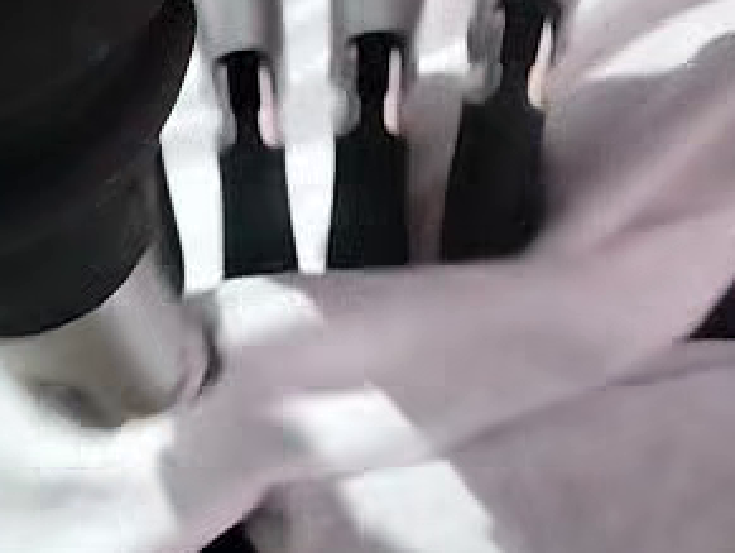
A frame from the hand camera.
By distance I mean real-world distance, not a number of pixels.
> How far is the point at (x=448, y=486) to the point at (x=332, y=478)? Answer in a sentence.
It's about 1.6 cm.
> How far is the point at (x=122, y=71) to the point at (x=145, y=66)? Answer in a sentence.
It's about 0.3 cm.
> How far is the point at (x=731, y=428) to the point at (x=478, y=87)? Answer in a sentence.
It's about 6.2 cm.
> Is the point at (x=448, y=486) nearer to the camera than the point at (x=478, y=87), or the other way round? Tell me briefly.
the point at (x=448, y=486)
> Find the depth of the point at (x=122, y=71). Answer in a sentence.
That's 6.5 cm.
